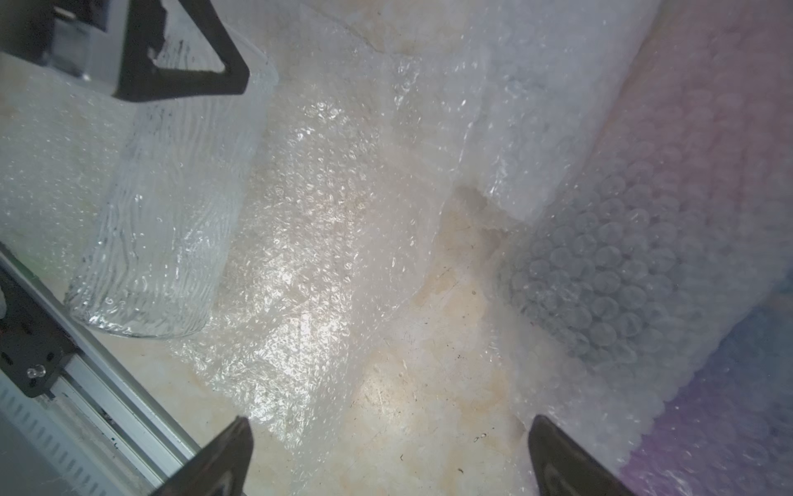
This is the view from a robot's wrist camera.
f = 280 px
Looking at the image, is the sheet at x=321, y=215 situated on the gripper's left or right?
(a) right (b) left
b
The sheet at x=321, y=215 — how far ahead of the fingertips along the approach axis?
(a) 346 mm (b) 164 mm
b
